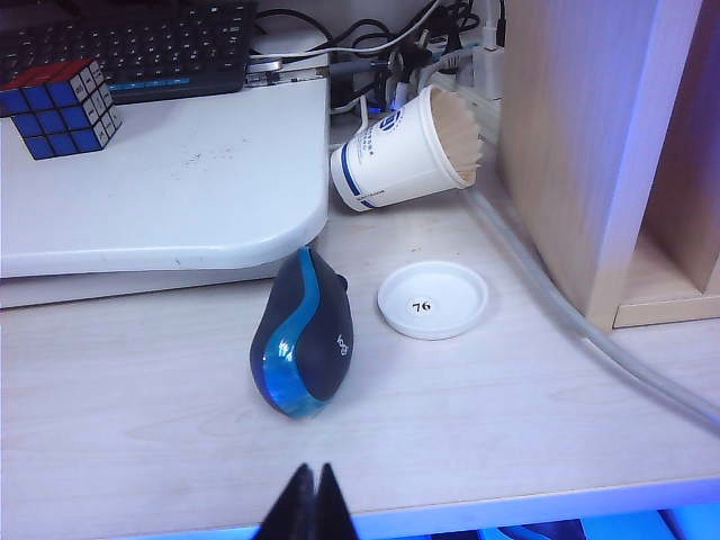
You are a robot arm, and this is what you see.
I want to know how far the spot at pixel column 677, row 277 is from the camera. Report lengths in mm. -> Estimated at 288 mm.
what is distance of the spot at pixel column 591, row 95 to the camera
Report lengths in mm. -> Roughly 241 mm from the viewpoint.
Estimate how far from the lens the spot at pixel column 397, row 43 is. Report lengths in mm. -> Approximately 573 mm.
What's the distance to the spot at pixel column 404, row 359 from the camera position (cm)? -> Estimated at 28.8 cm.
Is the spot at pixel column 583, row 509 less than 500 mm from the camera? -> yes
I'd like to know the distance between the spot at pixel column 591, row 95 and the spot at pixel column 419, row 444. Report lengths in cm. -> My estimate is 18.4 cm.
